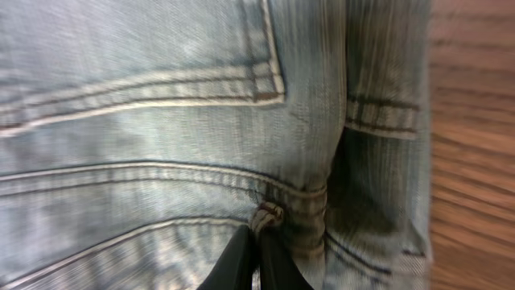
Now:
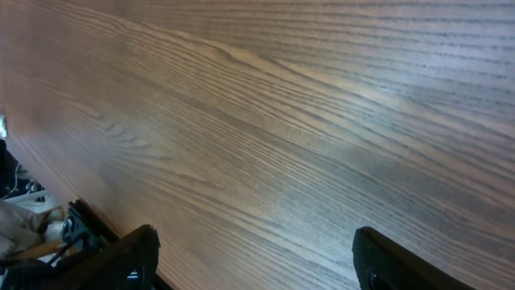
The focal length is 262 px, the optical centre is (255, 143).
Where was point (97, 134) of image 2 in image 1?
out of view
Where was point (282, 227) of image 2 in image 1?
out of view
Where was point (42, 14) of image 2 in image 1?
out of view
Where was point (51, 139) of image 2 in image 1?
out of view
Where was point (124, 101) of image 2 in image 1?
out of view
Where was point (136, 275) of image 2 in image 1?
on the gripper
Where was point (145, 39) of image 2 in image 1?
out of view
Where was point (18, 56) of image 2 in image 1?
out of view
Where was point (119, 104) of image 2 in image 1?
out of view
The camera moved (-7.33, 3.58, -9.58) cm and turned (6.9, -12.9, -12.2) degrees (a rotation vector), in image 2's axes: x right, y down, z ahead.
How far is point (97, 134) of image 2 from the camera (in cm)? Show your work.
In image 1: out of view, so can't triangulate
Depth by eye ≈ 45.6 cm
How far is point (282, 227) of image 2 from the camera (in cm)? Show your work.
In image 1: out of view, so can't triangulate
Depth by eye ≈ 28.5 cm
